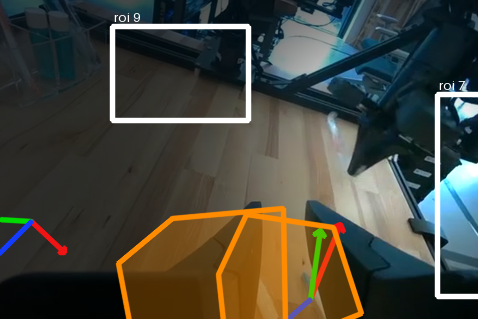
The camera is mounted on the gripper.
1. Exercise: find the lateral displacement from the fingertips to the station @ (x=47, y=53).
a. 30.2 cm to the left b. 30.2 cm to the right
a. 30.2 cm to the left
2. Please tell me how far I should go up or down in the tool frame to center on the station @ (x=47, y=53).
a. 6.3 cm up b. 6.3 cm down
a. 6.3 cm up
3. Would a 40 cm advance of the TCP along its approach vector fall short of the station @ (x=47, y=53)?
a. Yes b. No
b. No
